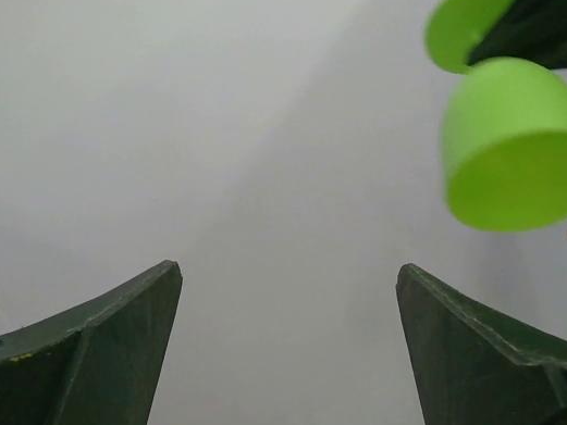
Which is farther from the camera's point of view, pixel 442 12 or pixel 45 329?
pixel 442 12

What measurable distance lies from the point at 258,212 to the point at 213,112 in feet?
0.470

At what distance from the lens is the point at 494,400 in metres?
0.077

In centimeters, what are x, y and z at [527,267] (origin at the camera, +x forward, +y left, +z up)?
(61.7, -36.5, -8.3)

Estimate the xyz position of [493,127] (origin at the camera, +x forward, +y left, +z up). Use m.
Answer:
(0.211, -0.106, 0.043)

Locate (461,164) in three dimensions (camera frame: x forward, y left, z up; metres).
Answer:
(0.218, -0.093, 0.025)

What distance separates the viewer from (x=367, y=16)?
1.871ft

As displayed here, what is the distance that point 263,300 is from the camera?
577 millimetres

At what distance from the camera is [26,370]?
66mm

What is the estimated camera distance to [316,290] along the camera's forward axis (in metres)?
0.584

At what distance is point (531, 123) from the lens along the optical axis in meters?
0.200

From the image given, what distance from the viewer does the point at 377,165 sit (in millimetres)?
582

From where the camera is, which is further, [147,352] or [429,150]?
[429,150]

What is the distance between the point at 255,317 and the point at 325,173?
0.220m

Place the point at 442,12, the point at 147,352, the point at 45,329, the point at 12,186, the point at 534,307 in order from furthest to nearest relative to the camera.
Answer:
the point at 534,307
the point at 12,186
the point at 442,12
the point at 147,352
the point at 45,329

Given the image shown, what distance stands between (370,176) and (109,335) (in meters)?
0.518

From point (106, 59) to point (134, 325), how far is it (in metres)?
0.518

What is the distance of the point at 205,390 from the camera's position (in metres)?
0.577

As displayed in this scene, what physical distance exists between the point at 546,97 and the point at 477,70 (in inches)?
2.31

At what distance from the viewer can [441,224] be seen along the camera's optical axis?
598 millimetres

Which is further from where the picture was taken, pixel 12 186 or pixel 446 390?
pixel 12 186

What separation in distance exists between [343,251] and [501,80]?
37.7 centimetres

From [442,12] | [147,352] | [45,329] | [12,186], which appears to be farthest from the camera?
[12,186]
